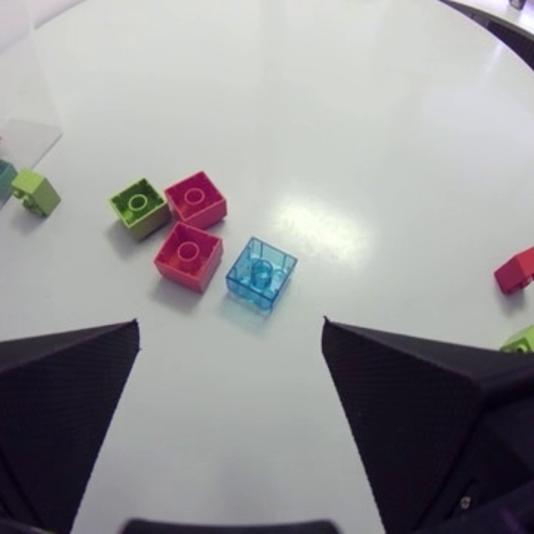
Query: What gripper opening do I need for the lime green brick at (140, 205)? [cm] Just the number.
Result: 3.2
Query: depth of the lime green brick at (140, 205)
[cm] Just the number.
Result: 23.3
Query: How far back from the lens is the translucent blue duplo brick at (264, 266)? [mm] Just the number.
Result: 199
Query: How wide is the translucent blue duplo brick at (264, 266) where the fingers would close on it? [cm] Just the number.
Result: 3.2
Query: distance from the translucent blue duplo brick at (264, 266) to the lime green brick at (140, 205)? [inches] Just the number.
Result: 3.9
